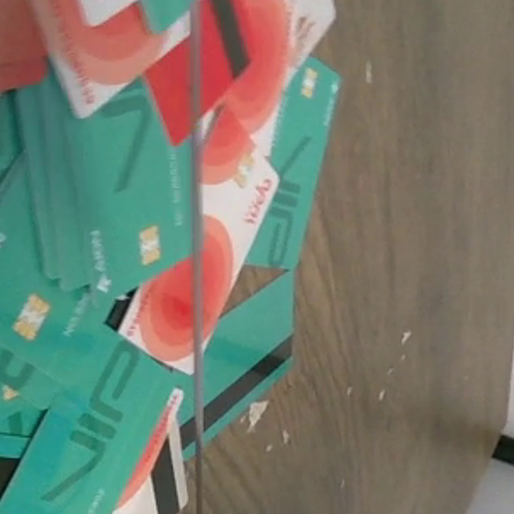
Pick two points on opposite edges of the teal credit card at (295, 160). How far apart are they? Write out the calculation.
True size: about 8.5 cm
Edge pixels: (272, 267), (317, 62)
Size in pixels = sqrt((317 - 272)^2 + (267 - 62)^2) = 210 px
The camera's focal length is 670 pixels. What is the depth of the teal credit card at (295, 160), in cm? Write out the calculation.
Depth = focal length * true size / size in pixels = 670 * 8.5 / 210 = 27.1 cm
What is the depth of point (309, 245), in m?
0.31
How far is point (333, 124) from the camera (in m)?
0.29
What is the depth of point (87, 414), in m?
0.21
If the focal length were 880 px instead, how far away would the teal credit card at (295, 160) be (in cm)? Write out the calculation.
Depth = focal length * true size / size in pixels = 880 * 8.5 / 210 = 35.6 cm
